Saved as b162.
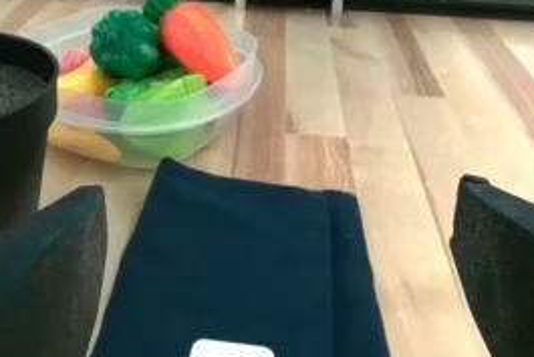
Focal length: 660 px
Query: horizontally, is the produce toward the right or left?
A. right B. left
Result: B
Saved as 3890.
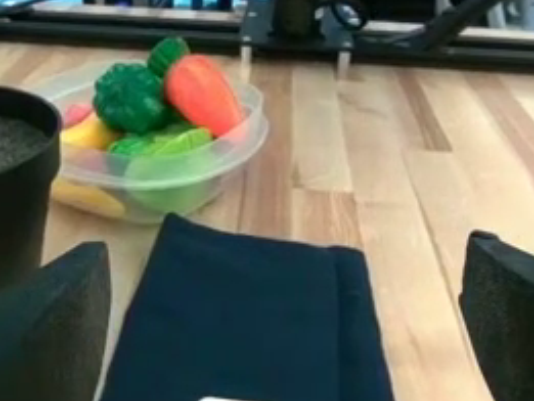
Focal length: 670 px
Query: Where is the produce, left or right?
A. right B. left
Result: B
